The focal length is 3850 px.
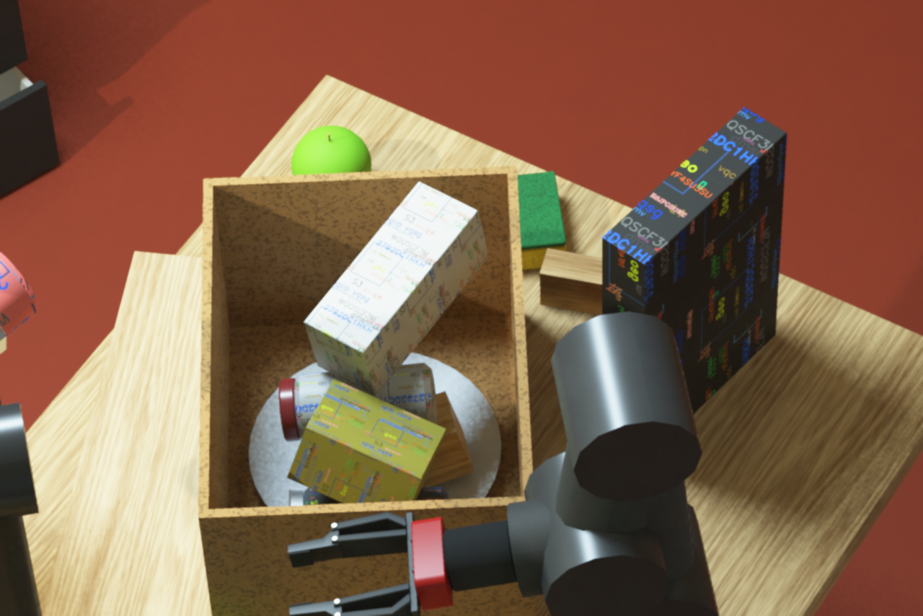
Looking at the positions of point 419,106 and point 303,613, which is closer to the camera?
point 303,613

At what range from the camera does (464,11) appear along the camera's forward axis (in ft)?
16.720

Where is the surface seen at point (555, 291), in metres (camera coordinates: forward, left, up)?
(3.838, -0.094, 0.016)

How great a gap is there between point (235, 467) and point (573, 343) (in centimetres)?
63.3

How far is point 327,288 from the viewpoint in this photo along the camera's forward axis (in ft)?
12.476

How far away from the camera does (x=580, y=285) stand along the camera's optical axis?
382.0cm

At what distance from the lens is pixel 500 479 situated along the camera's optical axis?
3718 mm

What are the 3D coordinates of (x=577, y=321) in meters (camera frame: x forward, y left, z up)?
(3.845, -0.116, -0.013)

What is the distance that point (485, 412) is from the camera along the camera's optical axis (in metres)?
3.745

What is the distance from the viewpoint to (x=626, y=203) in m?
4.880

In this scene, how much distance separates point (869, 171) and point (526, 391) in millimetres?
1486

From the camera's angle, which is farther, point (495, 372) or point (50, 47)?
point (50, 47)

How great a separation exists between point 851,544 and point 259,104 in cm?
155.7

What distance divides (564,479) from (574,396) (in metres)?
0.100

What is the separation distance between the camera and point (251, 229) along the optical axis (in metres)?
3.730

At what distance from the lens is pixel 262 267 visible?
3.775 meters

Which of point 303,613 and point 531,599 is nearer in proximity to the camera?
point 303,613
